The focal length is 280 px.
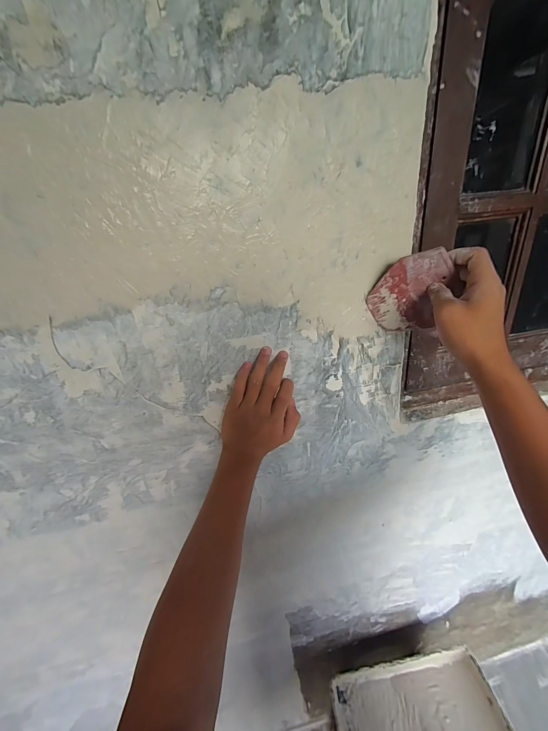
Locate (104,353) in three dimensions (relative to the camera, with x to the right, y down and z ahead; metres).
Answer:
(-0.199, -0.014, 0.327)

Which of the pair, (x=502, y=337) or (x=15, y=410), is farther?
(x=15, y=410)

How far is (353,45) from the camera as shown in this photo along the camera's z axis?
10.40 inches

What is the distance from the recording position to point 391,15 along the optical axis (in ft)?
0.86

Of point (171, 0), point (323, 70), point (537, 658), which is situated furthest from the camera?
point (537, 658)

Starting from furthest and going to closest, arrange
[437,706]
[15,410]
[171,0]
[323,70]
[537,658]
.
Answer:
[537,658] > [437,706] > [15,410] > [323,70] > [171,0]

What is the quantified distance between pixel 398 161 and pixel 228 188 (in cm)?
19.2

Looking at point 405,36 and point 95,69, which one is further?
point 405,36

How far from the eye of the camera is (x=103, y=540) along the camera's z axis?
1.436 ft

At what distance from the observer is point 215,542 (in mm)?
292

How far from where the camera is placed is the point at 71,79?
235 mm

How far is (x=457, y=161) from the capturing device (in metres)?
0.35

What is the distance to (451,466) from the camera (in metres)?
0.53

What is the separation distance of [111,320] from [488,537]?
90.7 centimetres

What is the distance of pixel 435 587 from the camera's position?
0.71m

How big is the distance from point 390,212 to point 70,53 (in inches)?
13.10

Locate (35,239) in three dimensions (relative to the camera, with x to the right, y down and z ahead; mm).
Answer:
(-232, -122, 272)

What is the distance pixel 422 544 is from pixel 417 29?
2.692ft

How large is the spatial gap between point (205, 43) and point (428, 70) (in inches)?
8.66

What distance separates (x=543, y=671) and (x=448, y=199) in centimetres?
150.6

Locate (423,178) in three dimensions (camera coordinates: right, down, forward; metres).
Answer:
(0.189, -0.236, 0.353)

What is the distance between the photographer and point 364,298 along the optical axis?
0.37 metres

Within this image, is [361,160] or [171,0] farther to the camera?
[361,160]
